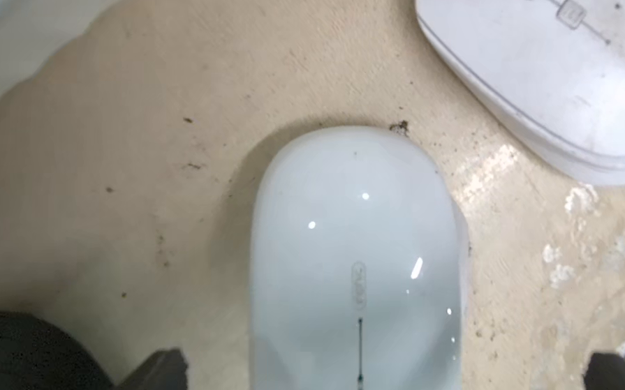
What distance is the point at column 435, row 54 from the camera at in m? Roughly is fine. 0.14 metres.
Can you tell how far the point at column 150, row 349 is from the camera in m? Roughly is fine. 0.15 metres.
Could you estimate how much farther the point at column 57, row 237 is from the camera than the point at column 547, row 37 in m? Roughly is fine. 0.04 metres.
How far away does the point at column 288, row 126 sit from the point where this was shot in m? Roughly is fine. 0.14 metres.
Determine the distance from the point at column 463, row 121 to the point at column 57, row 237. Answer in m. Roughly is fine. 0.12 metres.
